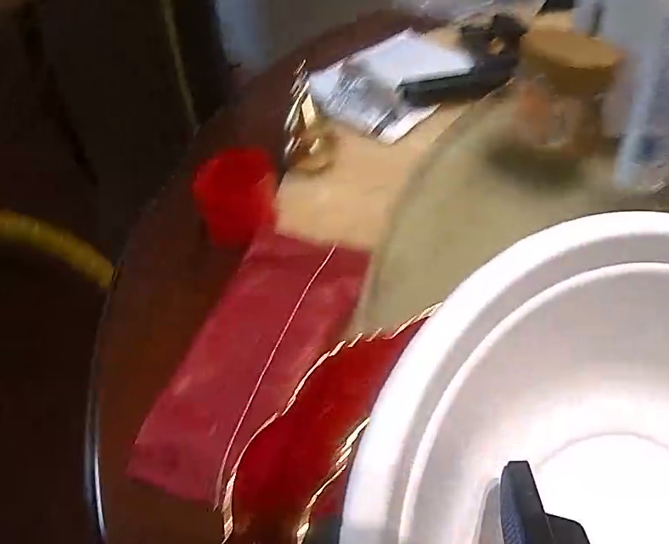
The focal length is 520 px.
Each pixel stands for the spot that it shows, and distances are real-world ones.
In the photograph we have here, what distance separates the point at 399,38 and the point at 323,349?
415 millimetres

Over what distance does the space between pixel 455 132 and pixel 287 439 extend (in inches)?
12.69

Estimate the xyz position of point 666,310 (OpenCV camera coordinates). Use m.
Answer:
(0.086, 0.008, 0.116)

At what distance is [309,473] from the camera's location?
0.171m

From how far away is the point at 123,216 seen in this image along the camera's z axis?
1.230 metres

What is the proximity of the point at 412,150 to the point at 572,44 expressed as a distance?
0.499ft

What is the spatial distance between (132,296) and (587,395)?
299 millimetres

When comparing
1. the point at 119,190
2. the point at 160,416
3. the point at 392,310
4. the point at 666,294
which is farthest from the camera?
the point at 119,190

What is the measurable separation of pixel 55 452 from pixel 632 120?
1.057 metres

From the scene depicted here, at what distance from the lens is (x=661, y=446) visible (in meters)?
0.122

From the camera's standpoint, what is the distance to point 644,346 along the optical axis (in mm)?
121

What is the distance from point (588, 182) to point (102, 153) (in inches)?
43.30

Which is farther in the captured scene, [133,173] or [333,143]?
[133,173]

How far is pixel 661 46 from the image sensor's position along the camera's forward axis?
0.807ft

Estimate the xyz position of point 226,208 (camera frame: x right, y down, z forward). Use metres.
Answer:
(-0.072, -0.042, 0.339)

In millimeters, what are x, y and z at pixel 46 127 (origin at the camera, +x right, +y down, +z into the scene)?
(-611, -309, 946)

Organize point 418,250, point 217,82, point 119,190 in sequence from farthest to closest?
point 217,82, point 119,190, point 418,250

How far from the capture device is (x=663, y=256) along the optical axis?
0.112 metres

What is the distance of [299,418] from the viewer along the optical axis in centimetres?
18.1

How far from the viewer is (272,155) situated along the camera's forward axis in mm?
425

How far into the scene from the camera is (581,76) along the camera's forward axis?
290 millimetres

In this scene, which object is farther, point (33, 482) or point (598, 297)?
point (33, 482)
